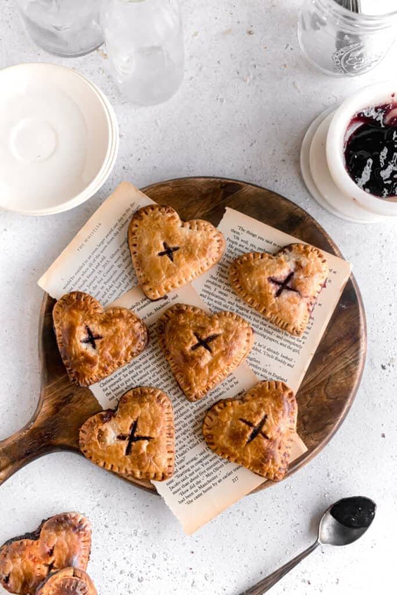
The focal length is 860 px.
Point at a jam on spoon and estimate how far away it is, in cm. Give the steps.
Pixel: (354, 512)
Edges: (329, 512), (374, 512)
Apparent size = 374 - 329 = 45 px
Real size ≈ 3.6 cm
Distance = focal length * real size / apparent size = 860 * 3.6 / 45 = 68.8 cm
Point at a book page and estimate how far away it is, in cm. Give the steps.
Pixel: (193, 454)
Edges: (134, 289), (220, 512)
Apparent size = sqrt((220 - 134)^2 + (512 - 289)^2) = 239 px
Real size ≈ 19.1 cm
Distance = focal length * real size / apparent size = 860 * 19.1 / 239 = 68.7 cm
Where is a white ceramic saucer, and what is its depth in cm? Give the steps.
Pixel: (323, 175)
Edges: (307, 128), (347, 220)
Apparent size = sqrt((347 - 307)^2 + (220 - 128)^2) = 100 px
Real size ≈ 8.1 cm
Distance = focal length * real size / apparent size = 860 * 8.1 / 100 = 69.7 cm
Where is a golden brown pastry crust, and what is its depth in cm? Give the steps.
Pixel: (254, 429)
Edges: (214, 450), (296, 406)
Apparent size = sqrt((296 - 214)^2 + (450 - 406)^2) = 93 px
Real size ≈ 7.3 cm
Distance = focal length * real size / apparent size = 860 * 7.3 / 93 = 67.5 cm
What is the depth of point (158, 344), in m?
0.692
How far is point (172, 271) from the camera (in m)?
0.679
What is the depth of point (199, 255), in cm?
67.7
